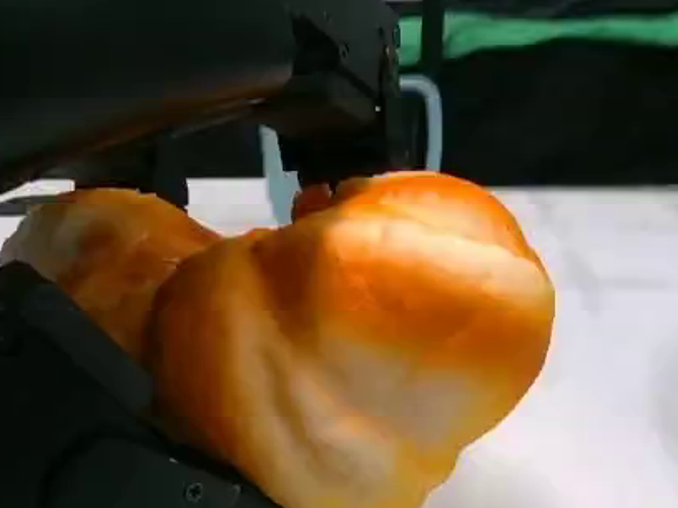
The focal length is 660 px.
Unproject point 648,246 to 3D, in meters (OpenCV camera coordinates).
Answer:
(0.185, -0.004, 0.399)

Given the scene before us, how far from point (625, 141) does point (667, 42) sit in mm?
105

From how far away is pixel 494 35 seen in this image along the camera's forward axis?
65.2 centimetres

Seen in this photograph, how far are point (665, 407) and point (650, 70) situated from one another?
501mm

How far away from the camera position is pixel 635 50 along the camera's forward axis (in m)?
0.64

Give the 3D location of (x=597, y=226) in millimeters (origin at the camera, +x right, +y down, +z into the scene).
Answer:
(170, -18, 439)

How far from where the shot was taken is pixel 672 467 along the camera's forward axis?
20.8 cm

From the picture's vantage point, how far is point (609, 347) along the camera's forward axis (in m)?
0.28

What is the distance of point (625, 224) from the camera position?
442 mm

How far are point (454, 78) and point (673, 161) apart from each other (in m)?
0.23

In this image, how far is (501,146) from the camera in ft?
2.10

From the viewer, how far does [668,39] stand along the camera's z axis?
650 millimetres

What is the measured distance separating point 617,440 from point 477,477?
0.05 m

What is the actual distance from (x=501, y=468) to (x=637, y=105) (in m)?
0.54

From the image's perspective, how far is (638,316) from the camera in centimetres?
31.0

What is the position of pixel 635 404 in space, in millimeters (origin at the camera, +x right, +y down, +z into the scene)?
(107, 55, 241)

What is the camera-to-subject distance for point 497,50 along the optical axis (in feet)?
2.09
